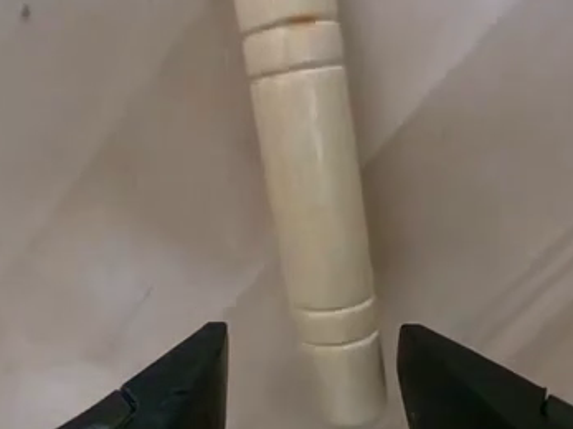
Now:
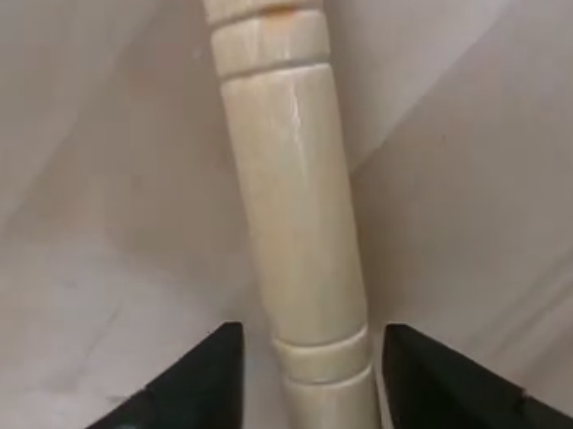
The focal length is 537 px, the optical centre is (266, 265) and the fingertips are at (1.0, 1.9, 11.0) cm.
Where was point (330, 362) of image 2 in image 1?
[341, 326]
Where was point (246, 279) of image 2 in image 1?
[262, 263]
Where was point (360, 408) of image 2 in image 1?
[367, 369]
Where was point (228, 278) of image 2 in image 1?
[245, 262]
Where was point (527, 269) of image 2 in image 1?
[521, 255]
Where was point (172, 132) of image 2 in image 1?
[202, 127]
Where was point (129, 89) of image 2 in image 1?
[167, 91]
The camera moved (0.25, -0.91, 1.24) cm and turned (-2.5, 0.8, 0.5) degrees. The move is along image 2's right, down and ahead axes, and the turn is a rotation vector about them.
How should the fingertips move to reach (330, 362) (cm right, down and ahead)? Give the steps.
In image 1: (341, 326)
Lens distortion: small
With the camera's turn undone = (341, 326) rotated by (2.5, -0.8, -0.5) degrees = (334, 302)
Parallax in y = 302 - 362 = -60 px
Pixels from centre = 302 - 265 = 37 px
Depth = (focal length × move down - pixels from centre × move ahead) / parallax = (537 × (-0.91) - 37 × 1.24) / (-60) = (-488.67 - 45.88) / (-60) = -534.55 / (-60) = 8.9 cm
Right of the camera = (x - centre x) × depth / focal length = (330 - 266) × 8.9 / 537 = 1.1 cm
Down from the camera = (y - centre y) × depth / focal length = (362 - 265) × 8.9 / 537 = 1.6 cm
From the fingertips = (right, down, depth) - fingertips = (1.1, 1.6, 8.9) - (1.0, 1.9, 11.0) = (0.1, -0.3, -2.1) cm
Between the fingers? yes
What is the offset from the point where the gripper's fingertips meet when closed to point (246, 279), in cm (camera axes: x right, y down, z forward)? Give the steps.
In image 1: (262, 263)
Lens distortion: small
With the camera's turn undone = (262, 263) rotated by (2.5, -0.8, -0.5) degrees = (254, 240)
Parallax in y = 240 - 279 = -39 px
Pixels from centre = 240 - 265 = -25 px
Depth = (focal length × move down - pixels from centre × move ahead) / parallax = (537 × (-0.91) - (-25) × 1.24) / (-39) = (-488.67 - (-31)) / (-39) = -457.67 / (-39) = 11.7 cm
Right of the camera = (x - centre x) × depth / focal length = (246 - 266) × 11.7 / 537 = -0.4 cm
Down from the camera = (y - centre y) × depth / focal length = (279 - 265) × 11.7 / 537 = 0.3 cm
From the fingertips = (right, down, depth) - fingertips = (-0.4, 0.3, 11.7) - (1.0, 1.9, 11.0) = (-1.4, -1.6, 0.7) cm
Between the fingers? maybe
